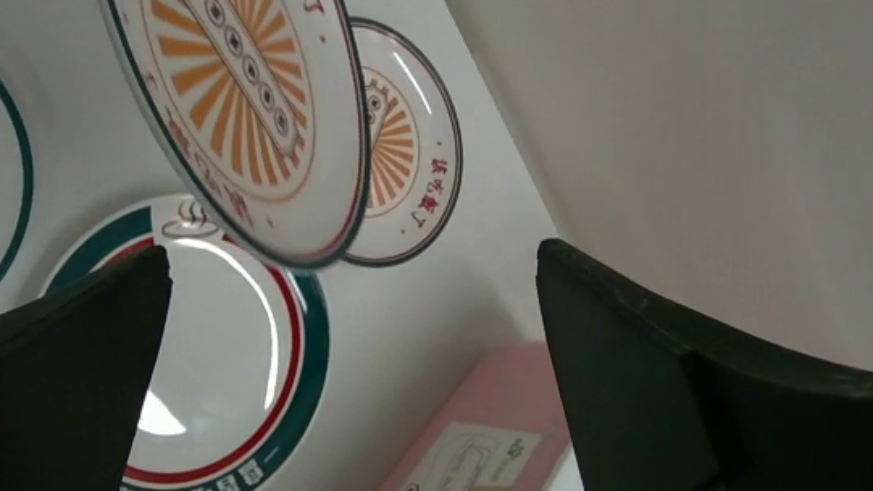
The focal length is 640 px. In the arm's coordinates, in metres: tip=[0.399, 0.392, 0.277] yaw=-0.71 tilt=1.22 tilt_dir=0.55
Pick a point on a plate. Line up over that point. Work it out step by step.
Plate: pixel (233, 399)
Going straight down, the gripper lands at: (69, 297)
Gap right in the image ≈ 0.096 m
Gap up in the image ≈ -0.056 m
Image right, in the arm's axes = (cos(yaw), sin(yaw)) = (cos(-0.71), sin(-0.71)) = (0.758, -0.652)
Image up, in the arm's axes = (-sin(yaw), cos(yaw)) = (0.652, 0.758)
Move = gap right × image right + gap up × image up = 0.096 × (0.758, -0.652) + (-0.056) × (0.652, 0.758) = (0.036, -0.105) m
New position = tip + move = (0.399, 0.392) + (0.036, -0.105) = (0.435, 0.287) m
Distance to move = √(0.036² + (-0.105)²) = 0.111 m
Lined up before moving (within 0.02 m)? 0.111 ≥ 0.02, so no
